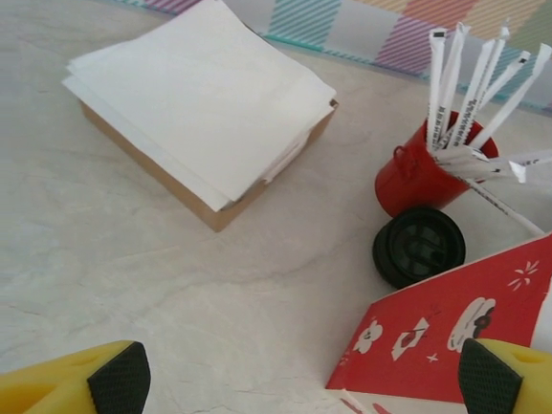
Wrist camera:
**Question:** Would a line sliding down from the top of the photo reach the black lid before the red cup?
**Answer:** no

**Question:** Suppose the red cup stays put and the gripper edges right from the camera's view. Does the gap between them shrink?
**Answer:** yes

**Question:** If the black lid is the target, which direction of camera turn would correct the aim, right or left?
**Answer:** right

